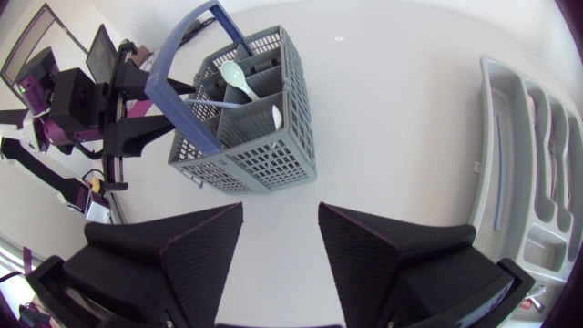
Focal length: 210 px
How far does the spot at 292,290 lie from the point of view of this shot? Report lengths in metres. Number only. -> 0.21
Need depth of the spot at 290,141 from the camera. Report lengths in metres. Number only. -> 0.18
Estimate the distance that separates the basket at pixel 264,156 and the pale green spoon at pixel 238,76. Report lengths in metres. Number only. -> 0.11
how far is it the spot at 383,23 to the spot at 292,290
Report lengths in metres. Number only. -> 0.55
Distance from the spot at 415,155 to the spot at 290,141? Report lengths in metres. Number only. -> 0.17
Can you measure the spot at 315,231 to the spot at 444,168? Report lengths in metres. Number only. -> 0.18
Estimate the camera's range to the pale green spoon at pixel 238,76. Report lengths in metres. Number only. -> 0.24
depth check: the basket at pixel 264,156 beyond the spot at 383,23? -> no
